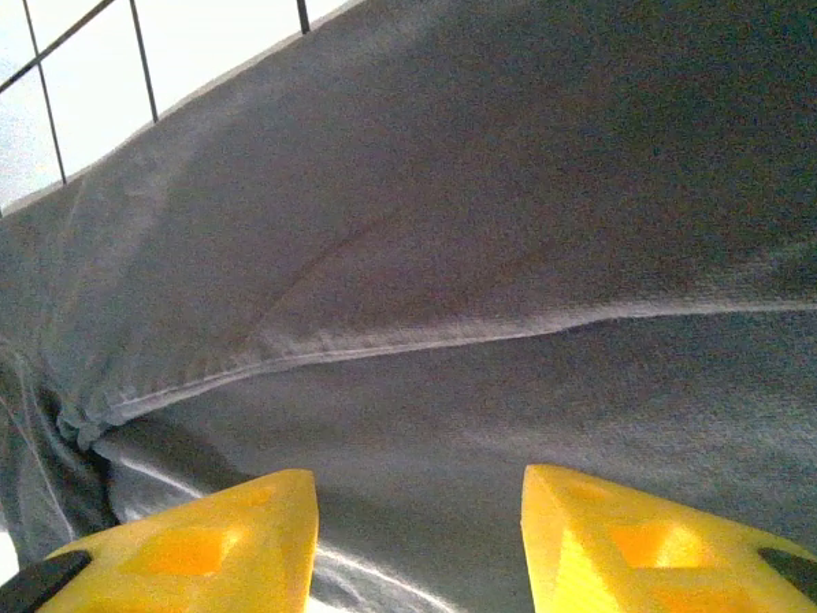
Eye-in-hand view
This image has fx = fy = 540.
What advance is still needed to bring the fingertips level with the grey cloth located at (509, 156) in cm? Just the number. 8.7
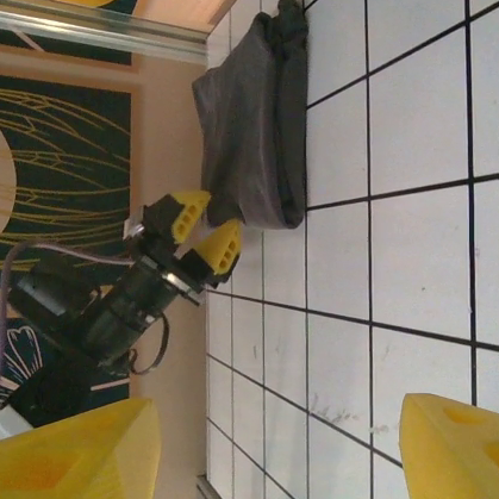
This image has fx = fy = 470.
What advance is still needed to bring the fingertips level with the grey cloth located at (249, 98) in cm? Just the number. 43.1
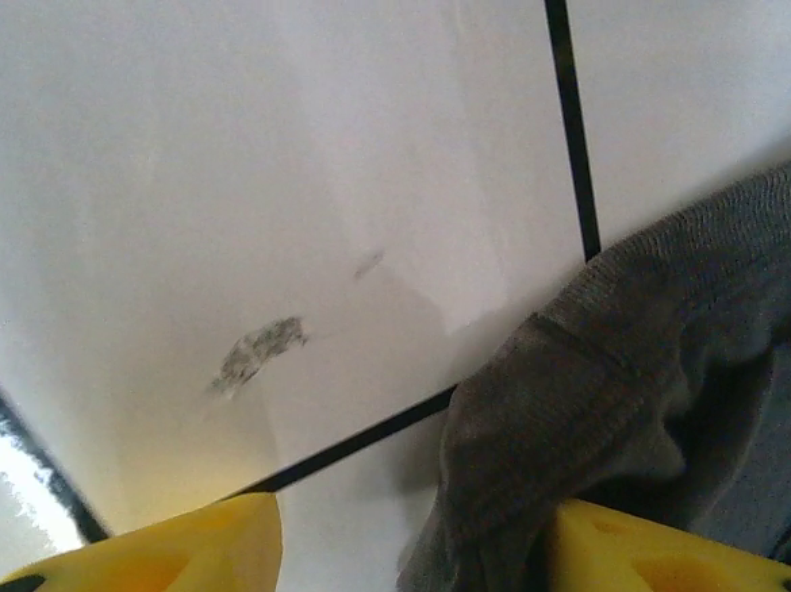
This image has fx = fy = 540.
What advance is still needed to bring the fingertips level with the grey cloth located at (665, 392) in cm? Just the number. 1.4
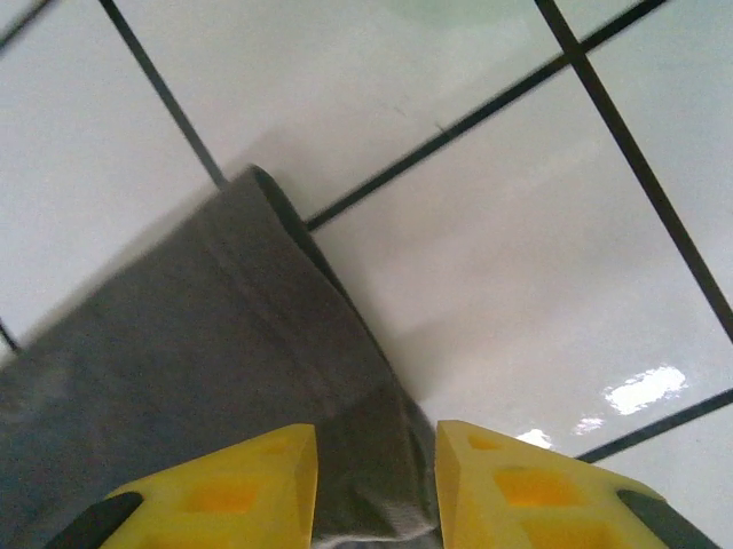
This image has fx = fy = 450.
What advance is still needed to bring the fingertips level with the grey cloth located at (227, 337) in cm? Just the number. 5.1
